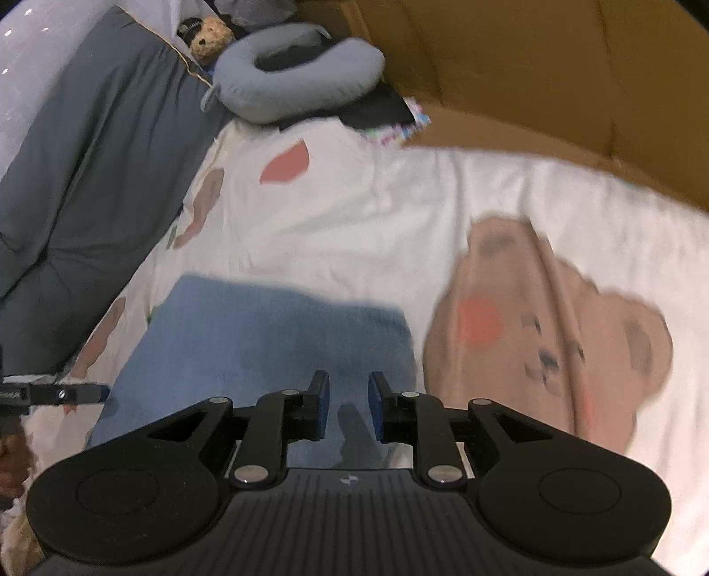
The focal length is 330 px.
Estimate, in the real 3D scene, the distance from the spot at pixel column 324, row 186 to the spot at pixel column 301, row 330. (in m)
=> ~0.200 m
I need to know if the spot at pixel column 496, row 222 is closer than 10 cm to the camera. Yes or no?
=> no
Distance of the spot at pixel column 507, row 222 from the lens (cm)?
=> ~25.0 cm
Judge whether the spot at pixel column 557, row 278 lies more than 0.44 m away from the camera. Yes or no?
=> no
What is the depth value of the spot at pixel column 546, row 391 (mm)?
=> ~168 mm
